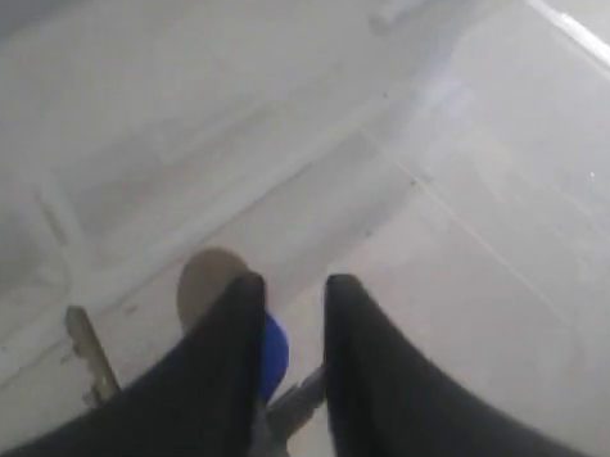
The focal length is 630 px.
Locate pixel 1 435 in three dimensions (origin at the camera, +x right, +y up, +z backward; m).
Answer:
(-0.120, -0.082, -0.261)

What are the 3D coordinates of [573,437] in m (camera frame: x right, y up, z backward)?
(0.109, -0.084, -0.267)

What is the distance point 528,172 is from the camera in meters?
0.32

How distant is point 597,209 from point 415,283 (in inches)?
3.98

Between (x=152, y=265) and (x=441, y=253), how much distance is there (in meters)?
0.13

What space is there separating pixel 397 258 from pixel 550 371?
0.261 ft

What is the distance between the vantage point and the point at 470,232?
30.5 centimetres

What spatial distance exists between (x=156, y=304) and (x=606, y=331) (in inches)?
7.86

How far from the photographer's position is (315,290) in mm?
290

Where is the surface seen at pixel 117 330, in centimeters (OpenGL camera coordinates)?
(-8.1, -4.4, -27.9)

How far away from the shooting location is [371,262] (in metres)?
0.30

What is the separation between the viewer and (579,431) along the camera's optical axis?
0.27m

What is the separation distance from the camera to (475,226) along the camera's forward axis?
30.7 centimetres

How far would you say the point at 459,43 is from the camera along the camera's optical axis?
357mm

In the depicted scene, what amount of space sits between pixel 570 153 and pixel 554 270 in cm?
6.8

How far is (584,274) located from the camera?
0.979 feet

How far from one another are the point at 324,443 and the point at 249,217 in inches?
4.18

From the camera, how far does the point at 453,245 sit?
0.30 m
